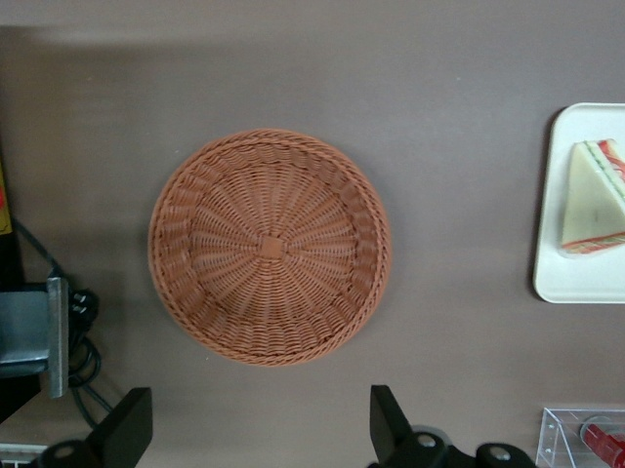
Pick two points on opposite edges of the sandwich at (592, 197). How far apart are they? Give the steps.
Actual size ≈ 14.3 cm
Endpoints: (592, 141), (592, 252)
Apparent size = 252 - 141 = 111 px
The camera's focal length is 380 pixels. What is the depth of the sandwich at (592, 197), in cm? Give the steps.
Depth = focal length * actual size / apparent size = 380 * 14.3 / 111 = 49.0 cm
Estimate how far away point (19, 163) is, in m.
0.487
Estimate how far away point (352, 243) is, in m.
0.496
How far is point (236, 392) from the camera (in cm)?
54.8
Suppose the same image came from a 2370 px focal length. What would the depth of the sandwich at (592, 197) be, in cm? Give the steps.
Depth = focal length * actual size / apparent size = 2370 * 14.3 / 111 = 305.3 cm
